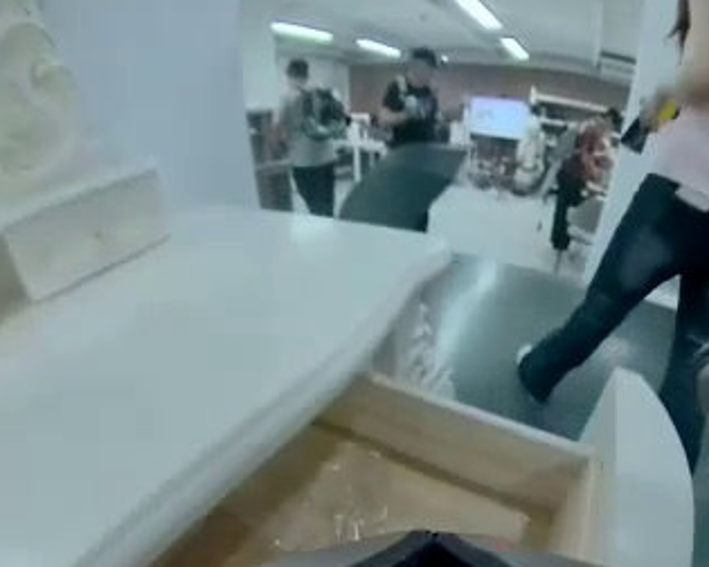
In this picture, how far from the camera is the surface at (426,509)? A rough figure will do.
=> 23cm
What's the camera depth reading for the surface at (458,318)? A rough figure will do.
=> 172cm
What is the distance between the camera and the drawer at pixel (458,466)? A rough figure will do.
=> 24cm
